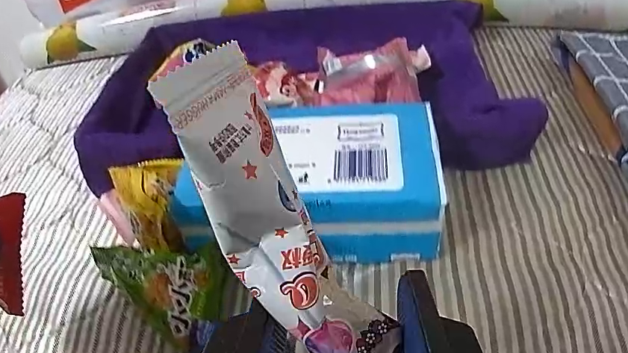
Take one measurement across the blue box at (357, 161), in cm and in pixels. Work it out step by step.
Real size ≈ 9.9 cm
Opposite edges: (355, 105), (363, 262)
Size in the image = √((363 − 355)² + (262 − 105)²) = 157 px
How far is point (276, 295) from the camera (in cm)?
9.4
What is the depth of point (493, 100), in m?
0.33
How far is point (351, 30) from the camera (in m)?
0.47
